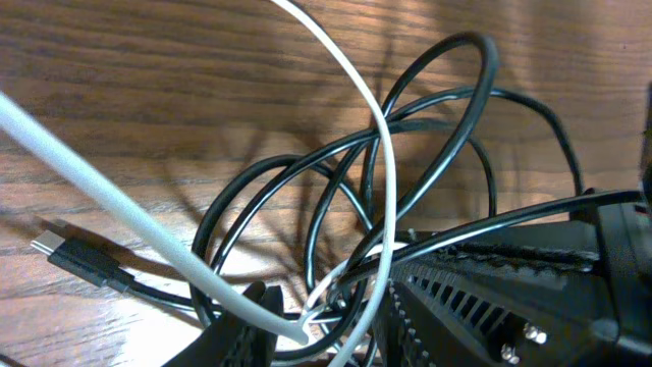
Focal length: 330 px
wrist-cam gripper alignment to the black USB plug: 84 mm left, 3 mm up
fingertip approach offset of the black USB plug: 17 mm
